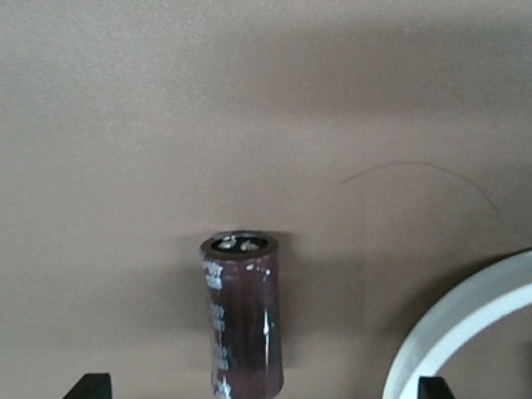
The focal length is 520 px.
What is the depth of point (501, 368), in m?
0.22
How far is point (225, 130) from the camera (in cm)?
19.6
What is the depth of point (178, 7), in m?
0.18
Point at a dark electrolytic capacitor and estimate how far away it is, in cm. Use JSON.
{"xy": [242, 316], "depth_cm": 18.6}
